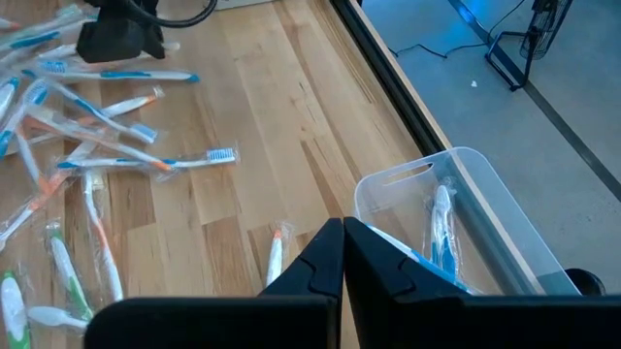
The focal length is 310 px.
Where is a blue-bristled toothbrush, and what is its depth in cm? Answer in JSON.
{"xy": [442, 234], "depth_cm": 32.3}
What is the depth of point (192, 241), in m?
0.323
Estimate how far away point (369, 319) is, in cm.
7.2
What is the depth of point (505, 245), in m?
0.320
